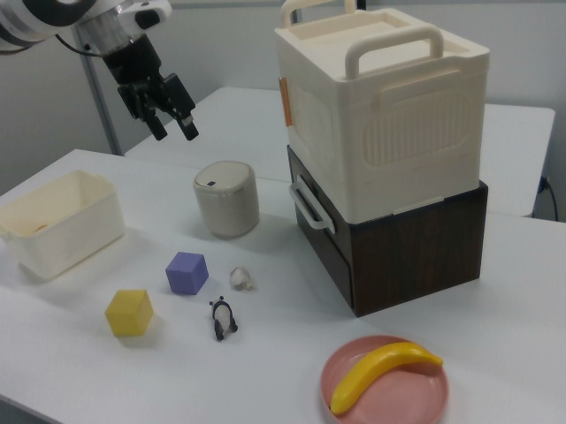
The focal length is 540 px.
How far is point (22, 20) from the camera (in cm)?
66.8
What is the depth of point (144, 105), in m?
0.88
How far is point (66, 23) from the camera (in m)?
0.69
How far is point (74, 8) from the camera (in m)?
0.68
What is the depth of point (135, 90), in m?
0.85
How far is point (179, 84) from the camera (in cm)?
79.7
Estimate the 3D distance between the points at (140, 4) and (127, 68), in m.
0.09
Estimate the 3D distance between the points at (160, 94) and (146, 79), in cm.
3.0
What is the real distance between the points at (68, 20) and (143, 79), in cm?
14.4
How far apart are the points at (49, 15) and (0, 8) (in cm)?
6.4
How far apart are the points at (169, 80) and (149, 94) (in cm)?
5.0
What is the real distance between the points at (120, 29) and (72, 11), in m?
0.09
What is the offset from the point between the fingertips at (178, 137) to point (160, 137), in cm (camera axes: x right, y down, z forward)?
-3.5, -0.4, 2.7
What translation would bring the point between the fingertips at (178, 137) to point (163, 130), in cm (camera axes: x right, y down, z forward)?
-3.1, -1.6, 2.9
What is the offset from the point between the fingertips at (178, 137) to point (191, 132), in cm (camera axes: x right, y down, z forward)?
3.0, 0.0, -4.9
